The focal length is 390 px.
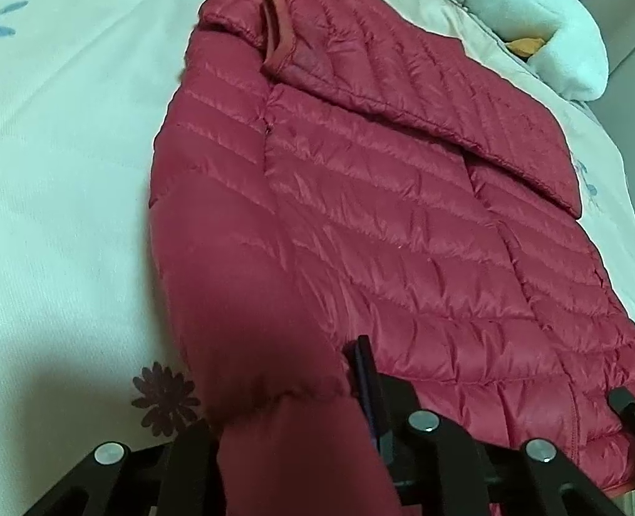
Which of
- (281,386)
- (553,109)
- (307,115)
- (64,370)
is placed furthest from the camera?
(553,109)

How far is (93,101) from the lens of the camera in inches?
7.10

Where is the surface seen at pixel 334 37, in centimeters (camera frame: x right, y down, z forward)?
(1.2, -16.1, 24.9)

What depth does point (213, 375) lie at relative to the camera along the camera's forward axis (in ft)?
0.287

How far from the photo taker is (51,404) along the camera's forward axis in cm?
10.2

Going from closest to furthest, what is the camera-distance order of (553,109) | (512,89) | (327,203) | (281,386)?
(281,386) → (327,203) → (512,89) → (553,109)

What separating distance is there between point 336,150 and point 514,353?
0.143 meters

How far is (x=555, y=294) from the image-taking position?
0.747 ft

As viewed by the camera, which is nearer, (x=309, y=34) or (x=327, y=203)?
(x=327, y=203)

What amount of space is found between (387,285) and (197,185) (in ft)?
0.298

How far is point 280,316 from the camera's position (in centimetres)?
9.6

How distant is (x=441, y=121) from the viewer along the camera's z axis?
25.8 cm

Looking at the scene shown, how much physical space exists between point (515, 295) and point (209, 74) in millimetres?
216

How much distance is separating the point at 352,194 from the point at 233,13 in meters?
0.170

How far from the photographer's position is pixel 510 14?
0.650 m

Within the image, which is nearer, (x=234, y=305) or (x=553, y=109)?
(x=234, y=305)

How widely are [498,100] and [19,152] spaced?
0.389 metres

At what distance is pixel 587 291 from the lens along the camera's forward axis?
266 millimetres

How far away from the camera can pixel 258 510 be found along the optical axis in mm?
57

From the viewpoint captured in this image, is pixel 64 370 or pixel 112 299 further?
pixel 112 299

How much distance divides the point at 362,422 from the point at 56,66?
25.7cm

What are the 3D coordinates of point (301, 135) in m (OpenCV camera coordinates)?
(-0.009, -0.067, 0.203)

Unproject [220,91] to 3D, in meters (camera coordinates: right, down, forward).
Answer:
(-0.053, -0.090, 0.191)
